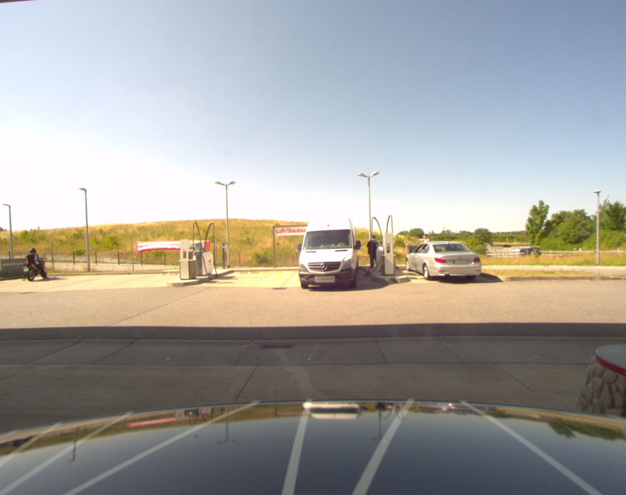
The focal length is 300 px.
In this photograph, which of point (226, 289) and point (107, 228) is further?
point (107, 228)

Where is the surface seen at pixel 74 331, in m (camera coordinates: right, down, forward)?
(-5.00, 1.76, 6.25)

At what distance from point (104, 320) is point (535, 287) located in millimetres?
12838

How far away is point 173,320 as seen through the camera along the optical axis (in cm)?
695

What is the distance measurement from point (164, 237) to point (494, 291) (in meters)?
44.8

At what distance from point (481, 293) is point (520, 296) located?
101 centimetres

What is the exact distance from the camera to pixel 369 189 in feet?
55.5

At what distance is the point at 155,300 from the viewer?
9730 mm

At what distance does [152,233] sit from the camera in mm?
47102

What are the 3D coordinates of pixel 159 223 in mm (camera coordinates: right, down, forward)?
(-26862, -4185, 52428)

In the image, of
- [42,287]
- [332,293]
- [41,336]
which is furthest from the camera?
[42,287]

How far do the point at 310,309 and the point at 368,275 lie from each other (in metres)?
5.98

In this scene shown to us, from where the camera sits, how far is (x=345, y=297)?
363 inches

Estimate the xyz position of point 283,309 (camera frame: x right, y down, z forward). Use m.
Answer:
(-0.75, 1.63, 7.94)

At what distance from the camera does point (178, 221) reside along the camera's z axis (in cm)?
6191

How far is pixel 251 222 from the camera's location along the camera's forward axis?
6033 centimetres

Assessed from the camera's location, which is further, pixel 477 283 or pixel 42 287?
pixel 42 287

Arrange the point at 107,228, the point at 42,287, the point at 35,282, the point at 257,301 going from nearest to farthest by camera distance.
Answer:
the point at 257,301, the point at 42,287, the point at 35,282, the point at 107,228

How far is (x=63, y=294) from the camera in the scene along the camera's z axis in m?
11.6

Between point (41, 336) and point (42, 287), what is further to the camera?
point (42, 287)

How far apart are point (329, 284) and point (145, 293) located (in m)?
6.72

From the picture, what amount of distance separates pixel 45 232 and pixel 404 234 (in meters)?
64.6

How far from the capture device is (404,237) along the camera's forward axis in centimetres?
5981
